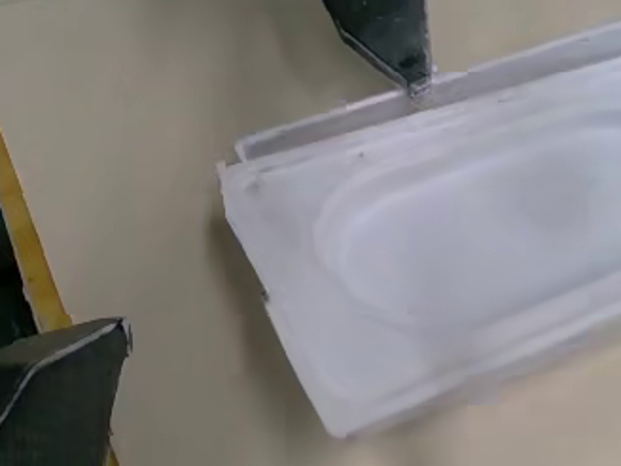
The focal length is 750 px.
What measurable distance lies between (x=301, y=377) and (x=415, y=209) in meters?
0.06

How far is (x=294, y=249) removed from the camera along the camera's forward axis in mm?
209

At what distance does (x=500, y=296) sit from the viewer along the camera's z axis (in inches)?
7.88

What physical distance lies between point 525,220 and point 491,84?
56mm

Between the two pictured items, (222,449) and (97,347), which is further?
(222,449)

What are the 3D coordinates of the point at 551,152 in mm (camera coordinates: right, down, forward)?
(74, -25, 229)

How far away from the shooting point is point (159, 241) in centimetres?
22.9

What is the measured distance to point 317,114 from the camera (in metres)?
0.25

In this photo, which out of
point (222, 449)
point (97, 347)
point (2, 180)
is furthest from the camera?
point (2, 180)

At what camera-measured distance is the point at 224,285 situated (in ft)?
0.71

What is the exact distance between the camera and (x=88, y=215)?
238 millimetres

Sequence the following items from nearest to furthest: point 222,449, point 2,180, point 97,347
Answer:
point 97,347 → point 222,449 → point 2,180

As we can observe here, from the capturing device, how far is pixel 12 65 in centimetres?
28.1

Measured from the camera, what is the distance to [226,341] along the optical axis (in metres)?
0.21

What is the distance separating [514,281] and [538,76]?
84 millimetres

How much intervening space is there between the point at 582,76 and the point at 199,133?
128mm

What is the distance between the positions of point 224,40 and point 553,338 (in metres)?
0.16

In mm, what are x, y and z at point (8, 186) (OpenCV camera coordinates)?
(-97, -15, 243)

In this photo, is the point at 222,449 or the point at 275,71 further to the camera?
the point at 275,71

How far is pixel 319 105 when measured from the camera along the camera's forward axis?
0.25m

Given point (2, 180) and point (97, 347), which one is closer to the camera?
point (97, 347)

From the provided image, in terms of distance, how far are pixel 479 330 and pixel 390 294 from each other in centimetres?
2.6

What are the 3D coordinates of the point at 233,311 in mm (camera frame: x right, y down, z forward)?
(-22, 22, 211)
